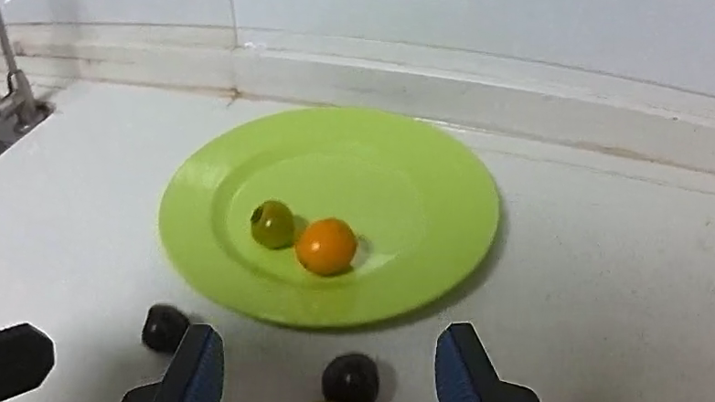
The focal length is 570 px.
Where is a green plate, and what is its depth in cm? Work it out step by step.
Position in the image: (420, 203)
Edge pixels: (159, 217), (497, 217)
Apparent span = 497 - 159 = 338 px
Physical span ~ 20.8 cm
Depth = focal length * physical span / apparent span = 570 * 20.8 / 338 = 35.1 cm
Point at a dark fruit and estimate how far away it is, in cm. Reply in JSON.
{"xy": [354, 385], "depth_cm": 23.8}
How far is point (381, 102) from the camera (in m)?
0.462
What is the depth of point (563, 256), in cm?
32.6
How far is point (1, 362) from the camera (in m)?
0.110
